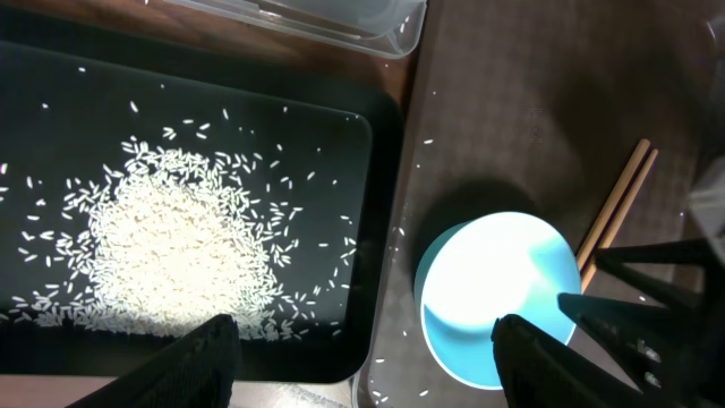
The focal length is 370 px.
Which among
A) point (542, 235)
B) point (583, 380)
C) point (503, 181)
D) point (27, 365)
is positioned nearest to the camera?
point (583, 380)

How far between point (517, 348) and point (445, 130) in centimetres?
21.3

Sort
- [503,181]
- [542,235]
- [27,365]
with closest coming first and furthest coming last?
1. [27,365]
2. [542,235]
3. [503,181]

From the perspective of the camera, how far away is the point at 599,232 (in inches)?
12.29

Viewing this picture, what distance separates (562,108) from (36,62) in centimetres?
36.6

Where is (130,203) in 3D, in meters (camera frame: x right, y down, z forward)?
(-0.148, -0.001, 0.231)

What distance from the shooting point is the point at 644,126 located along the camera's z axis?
321mm

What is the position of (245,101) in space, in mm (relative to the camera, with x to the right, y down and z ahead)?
(-80, -69, 243)

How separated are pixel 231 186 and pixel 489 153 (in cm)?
19.3

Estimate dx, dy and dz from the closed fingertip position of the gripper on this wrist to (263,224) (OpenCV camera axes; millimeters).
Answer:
(-68, -20, 155)

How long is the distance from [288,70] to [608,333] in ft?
0.81

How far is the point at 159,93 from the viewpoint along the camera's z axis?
0.759 feet

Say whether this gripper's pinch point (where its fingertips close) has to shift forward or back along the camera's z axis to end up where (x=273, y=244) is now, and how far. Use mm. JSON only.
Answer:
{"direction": "forward", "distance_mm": 158}

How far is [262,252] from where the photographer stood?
25.1 centimetres

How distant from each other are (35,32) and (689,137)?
1.635ft

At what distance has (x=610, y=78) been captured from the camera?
31.0 cm

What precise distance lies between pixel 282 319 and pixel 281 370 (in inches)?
1.40

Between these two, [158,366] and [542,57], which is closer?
[158,366]

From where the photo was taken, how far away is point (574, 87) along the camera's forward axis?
302 millimetres

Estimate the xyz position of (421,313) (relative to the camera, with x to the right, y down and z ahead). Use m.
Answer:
(0.037, 0.070, 0.239)

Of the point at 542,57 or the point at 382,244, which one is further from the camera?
the point at 542,57

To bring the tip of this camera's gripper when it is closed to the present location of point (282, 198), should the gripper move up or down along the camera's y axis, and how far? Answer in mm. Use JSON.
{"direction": "up", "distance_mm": 38}

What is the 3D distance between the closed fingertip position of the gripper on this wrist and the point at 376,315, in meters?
0.16

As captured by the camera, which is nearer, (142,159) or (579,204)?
(142,159)

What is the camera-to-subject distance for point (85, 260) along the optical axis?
22.7 centimetres

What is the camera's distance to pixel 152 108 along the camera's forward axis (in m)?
0.23

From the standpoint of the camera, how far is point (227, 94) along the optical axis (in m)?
0.24
